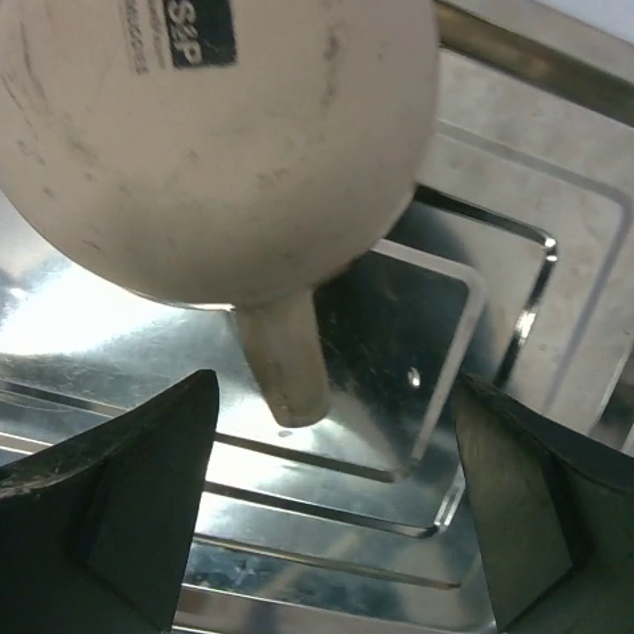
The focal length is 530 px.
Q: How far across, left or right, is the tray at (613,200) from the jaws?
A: Right by 0.100m
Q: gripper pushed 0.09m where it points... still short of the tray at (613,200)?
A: No
